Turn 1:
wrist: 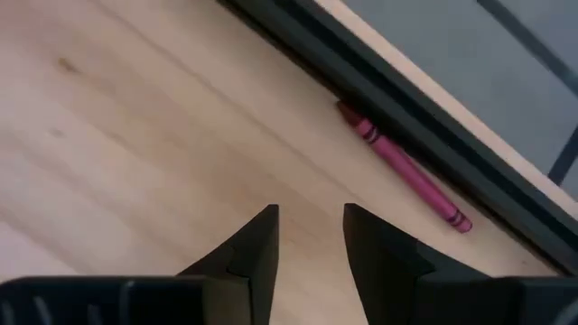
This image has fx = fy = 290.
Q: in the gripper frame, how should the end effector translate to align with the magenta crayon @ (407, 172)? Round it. 5cm right and 0cm up
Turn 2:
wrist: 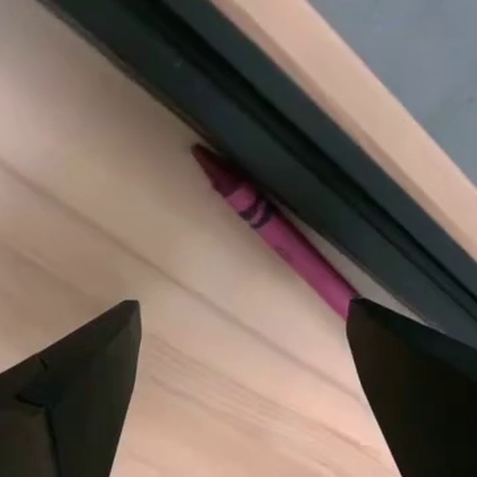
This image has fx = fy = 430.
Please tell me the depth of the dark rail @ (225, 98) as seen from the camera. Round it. 9cm
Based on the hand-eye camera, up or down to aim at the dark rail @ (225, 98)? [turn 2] Up
